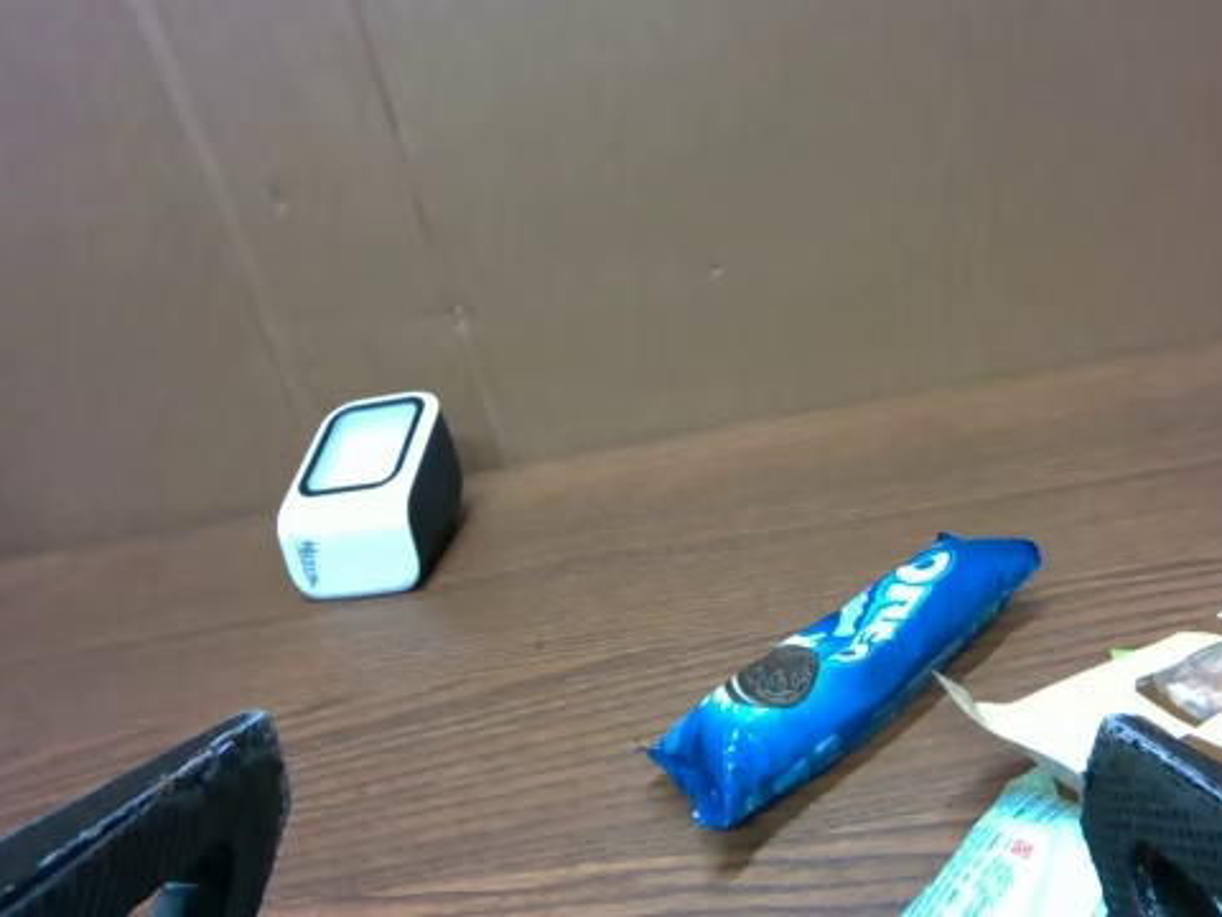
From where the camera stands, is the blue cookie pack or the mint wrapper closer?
the mint wrapper
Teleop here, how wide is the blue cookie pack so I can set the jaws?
4.8 cm
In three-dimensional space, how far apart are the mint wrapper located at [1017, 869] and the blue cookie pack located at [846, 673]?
9.9 cm
